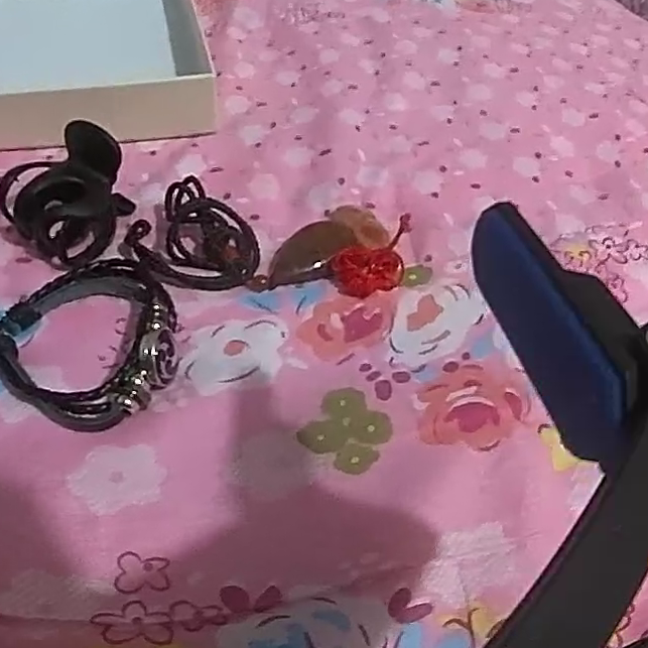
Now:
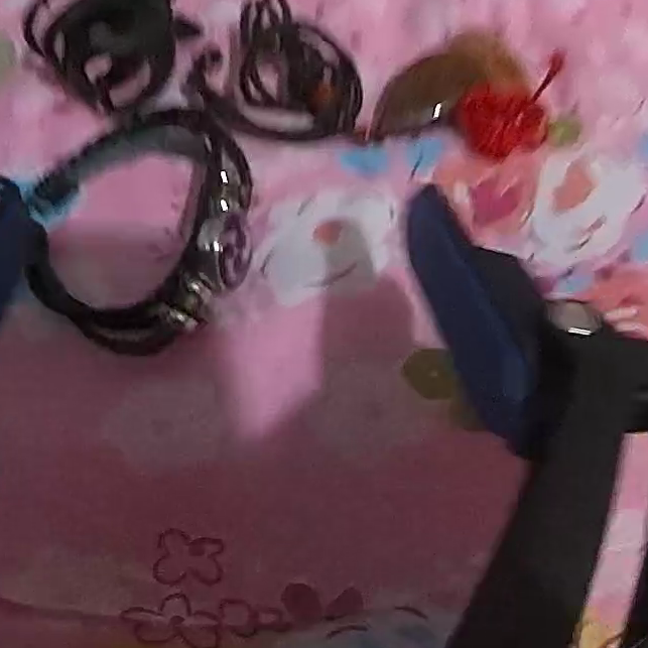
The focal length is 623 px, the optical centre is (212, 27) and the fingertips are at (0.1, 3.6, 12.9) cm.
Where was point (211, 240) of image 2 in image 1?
[148, 347]
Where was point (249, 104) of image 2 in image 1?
[173, 261]
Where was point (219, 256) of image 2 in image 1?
[155, 359]
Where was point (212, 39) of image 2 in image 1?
[142, 215]
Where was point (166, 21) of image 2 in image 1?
[109, 198]
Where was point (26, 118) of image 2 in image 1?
out of view
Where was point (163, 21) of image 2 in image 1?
[106, 197]
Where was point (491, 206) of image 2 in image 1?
[359, 327]
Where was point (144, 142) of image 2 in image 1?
[92, 285]
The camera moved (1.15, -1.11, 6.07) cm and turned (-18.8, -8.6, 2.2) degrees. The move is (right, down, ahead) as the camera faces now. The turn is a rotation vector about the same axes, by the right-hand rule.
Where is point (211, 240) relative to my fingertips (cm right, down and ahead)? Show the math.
Same point in image 1: (148, 347)
Lens distortion: too large to triangulate
Depth ≈ 14.0 cm
Right of the camera ≈ 0.0 cm
Down from the camera ≈ 5.0 cm
From the fingertips = (right, down, depth) - fingertips = (0.0, 5.0, 14.0) - (0.1, 3.6, 12.9) = (-0.1, 1.4, 1.1) cm
Would closing now pinch that exact spot? maybe
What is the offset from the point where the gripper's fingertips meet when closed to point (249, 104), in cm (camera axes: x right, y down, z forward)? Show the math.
Same point in image 1: (173, 261)
Lens distortion: too large to triangulate
Depth ≈ 18.3 cm
Right of the camera = (x - centre x) × depth / focal length = (249 - 212) × 18.3 / 623 = 1.1 cm
Down from the camera = (y - centre y) × depth / focal length = (104 - 27) × 18.3 / 623 = 2.3 cm
From the fingertips = (right, down, depth) - fingertips = (1.1, 2.3, 18.3) - (0.1, 3.6, 12.9) = (1.0, -1.3, 5.4) cm
Would closing now pinch that exact spot? no
